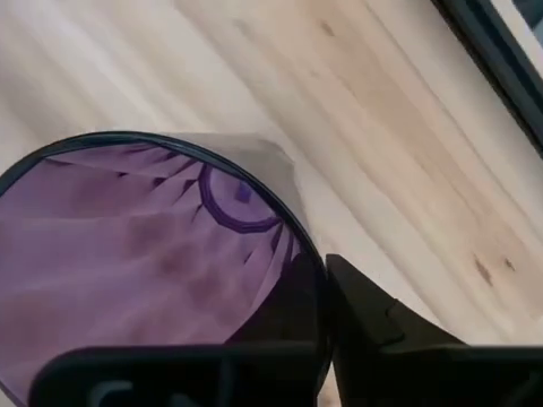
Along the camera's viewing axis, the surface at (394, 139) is 10.8 in out.
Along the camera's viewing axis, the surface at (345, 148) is 11.0 in out.
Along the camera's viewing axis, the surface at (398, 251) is 11.5 in out.
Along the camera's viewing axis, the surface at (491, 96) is 10.4 in out.
